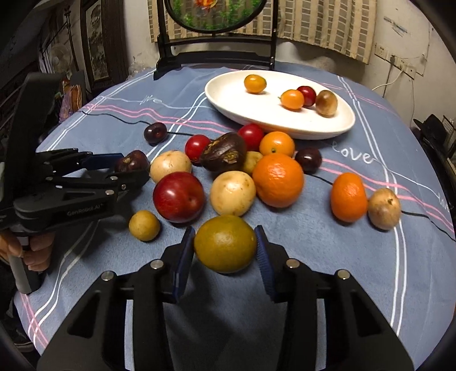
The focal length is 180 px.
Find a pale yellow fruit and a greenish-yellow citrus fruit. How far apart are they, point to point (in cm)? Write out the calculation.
Pale yellow fruit: at (232, 192), depth ≈ 12.8 cm
Greenish-yellow citrus fruit: at (225, 243), depth ≈ 9.5 cm
Gap in the image plane ≈ 2.8 cm
Depth gap = 12.8 - 9.5 = 3.3 cm
Straight-line distance = sqrt(gap in the image plane^2 + depth gap^2) = sqrt(2.8^2 + 3.3^2) = 4.3 cm
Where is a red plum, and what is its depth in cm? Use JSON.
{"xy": [179, 196], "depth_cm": 12.0}
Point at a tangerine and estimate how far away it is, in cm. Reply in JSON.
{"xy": [348, 196], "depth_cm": 11.7}
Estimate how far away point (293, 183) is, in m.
0.12
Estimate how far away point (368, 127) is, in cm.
22.8
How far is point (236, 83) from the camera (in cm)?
30.6
